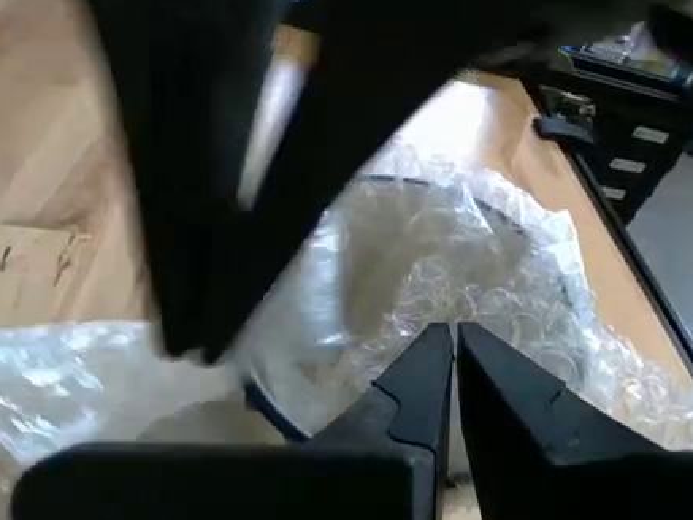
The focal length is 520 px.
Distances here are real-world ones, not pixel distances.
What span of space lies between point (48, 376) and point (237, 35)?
18.3 centimetres

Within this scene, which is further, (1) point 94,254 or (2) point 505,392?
(1) point 94,254

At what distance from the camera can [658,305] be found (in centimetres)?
31.1

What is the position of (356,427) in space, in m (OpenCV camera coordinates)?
(0.001, 0.021, 0.064)

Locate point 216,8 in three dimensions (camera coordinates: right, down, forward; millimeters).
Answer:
(-16, -31, 64)

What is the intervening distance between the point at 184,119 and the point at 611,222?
0.37 metres

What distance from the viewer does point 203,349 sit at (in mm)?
93

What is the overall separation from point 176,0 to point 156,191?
0.03m

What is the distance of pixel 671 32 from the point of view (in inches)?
3.66

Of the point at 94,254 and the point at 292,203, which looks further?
the point at 94,254

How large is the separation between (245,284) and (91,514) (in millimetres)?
48

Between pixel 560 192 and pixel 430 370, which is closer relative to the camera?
pixel 430 370

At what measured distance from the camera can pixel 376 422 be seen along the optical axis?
0.212 feet

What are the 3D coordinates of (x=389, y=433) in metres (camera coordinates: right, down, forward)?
(0.005, 0.021, 0.062)

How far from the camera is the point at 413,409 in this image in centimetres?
6.7

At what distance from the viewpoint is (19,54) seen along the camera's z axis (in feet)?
1.18

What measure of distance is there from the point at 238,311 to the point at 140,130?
32 millimetres

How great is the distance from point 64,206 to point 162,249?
0.22 m

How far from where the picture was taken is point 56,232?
0.26m

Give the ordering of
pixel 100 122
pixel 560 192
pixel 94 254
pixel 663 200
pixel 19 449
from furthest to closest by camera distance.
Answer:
pixel 663 200, pixel 560 192, pixel 100 122, pixel 94 254, pixel 19 449

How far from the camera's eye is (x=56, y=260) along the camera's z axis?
24.6 cm

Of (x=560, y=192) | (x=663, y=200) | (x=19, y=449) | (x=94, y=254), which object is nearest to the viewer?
(x=19, y=449)

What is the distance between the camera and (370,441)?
6.1 centimetres
